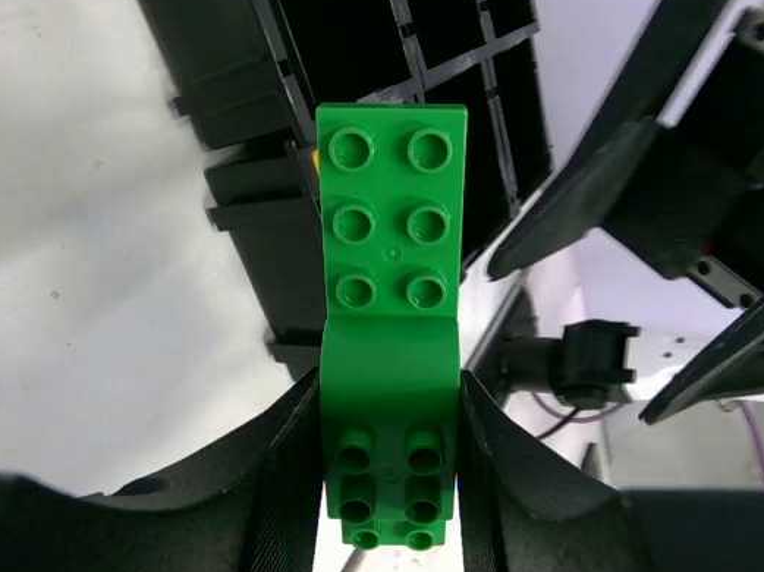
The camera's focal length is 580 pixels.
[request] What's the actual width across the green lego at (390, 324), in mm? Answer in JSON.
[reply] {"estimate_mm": 30}
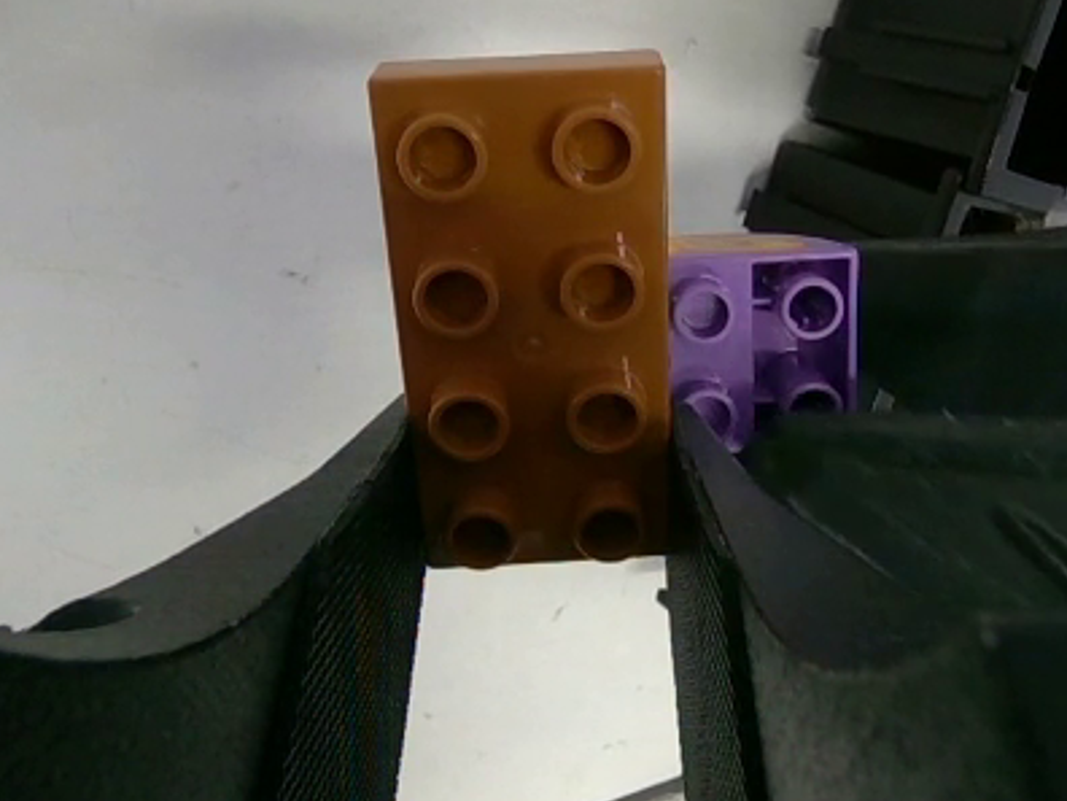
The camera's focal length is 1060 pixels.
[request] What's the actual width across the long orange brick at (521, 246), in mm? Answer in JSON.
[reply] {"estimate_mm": 32}
